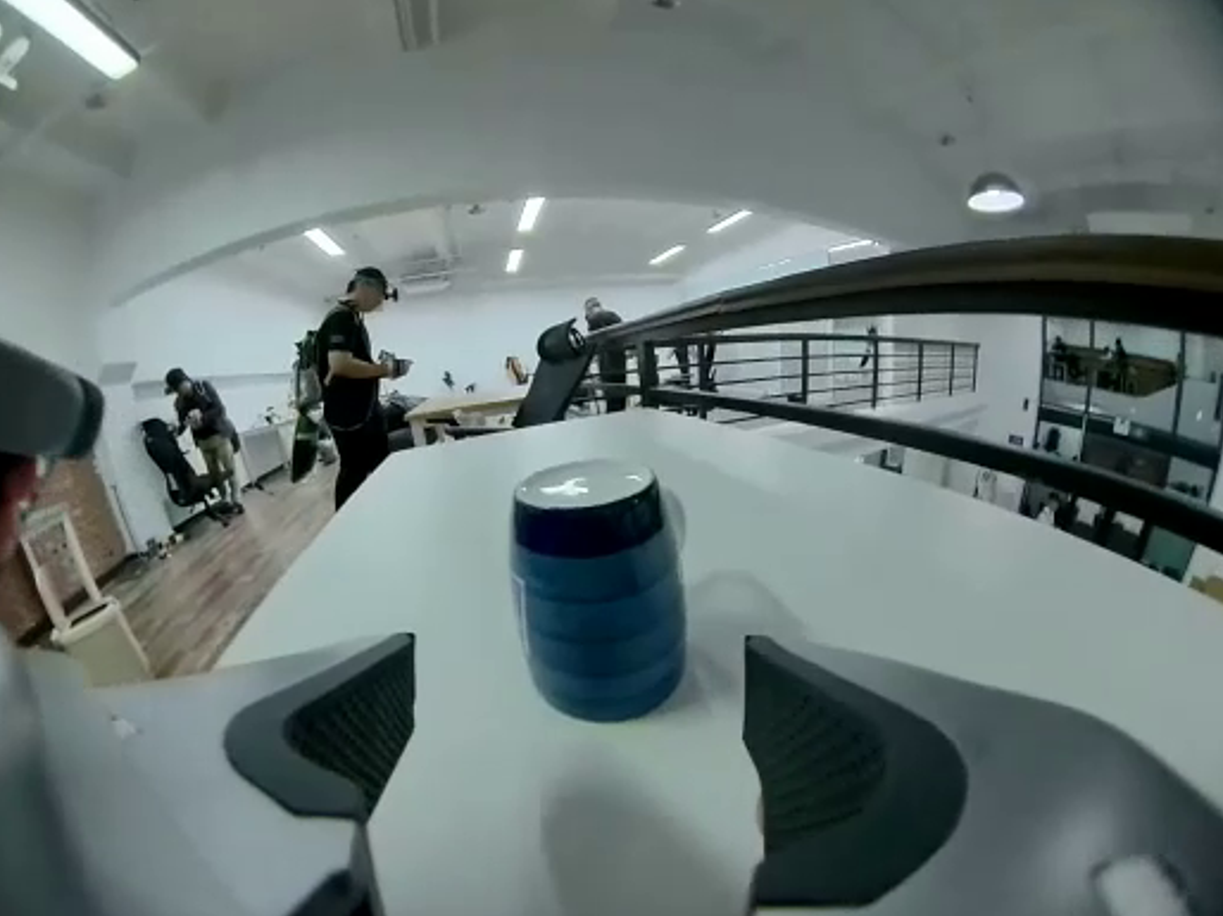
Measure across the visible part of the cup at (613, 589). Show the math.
Real size ≈ 6.2 cm
Opposite edges: (518, 603), (680, 580)
Size in pixels = √((680 − 518)² + (603 − 580)²) = 164 px
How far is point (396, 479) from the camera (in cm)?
51.7
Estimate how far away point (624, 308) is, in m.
6.441
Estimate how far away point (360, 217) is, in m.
1.953
